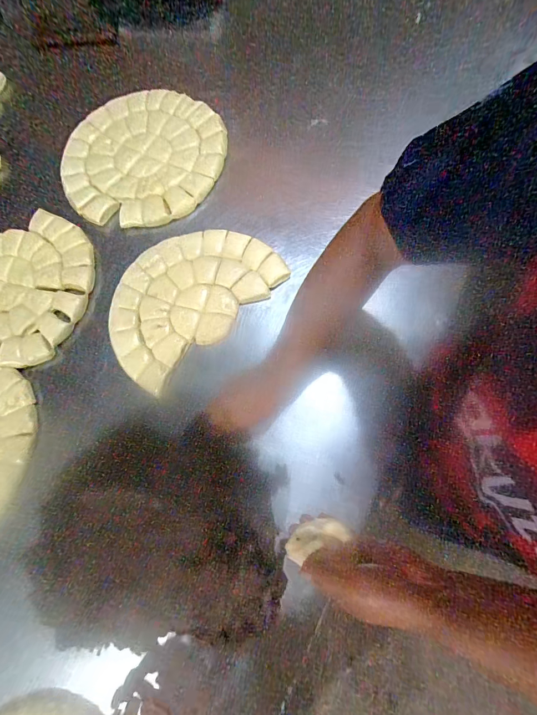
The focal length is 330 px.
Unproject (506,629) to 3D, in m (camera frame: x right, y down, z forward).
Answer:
(0.199, 0.228, 0.280)

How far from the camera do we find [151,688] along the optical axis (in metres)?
0.467

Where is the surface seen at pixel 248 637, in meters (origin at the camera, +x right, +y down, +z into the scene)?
(-0.028, 0.397, 0.475)

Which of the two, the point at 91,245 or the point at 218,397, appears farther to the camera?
the point at 91,245

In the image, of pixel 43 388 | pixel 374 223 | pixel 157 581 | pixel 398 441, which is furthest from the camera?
pixel 43 388

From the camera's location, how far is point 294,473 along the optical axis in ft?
1.782

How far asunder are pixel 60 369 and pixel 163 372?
0.186 meters

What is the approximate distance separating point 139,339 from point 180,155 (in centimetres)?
38.7

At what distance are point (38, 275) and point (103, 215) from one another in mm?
166

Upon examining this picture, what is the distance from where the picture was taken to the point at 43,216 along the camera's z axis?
0.649 metres

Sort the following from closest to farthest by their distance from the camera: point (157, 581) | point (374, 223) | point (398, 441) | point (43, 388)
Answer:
1. point (374, 223)
2. point (157, 581)
3. point (398, 441)
4. point (43, 388)

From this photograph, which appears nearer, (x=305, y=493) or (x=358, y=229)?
(x=358, y=229)

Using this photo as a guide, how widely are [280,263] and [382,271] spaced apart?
207mm

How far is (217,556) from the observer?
1.583ft

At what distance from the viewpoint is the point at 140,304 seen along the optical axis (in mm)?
597

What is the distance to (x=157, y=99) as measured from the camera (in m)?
0.721

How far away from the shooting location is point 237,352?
0.582 metres

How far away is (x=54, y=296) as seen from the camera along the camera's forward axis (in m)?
0.610

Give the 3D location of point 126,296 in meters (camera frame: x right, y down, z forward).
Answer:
(-0.255, -0.110, 0.599)

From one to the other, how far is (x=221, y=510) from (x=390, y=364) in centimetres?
34.4

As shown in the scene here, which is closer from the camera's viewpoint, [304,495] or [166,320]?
[304,495]

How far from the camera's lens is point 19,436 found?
0.556 metres

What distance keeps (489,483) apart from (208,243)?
21.54 inches
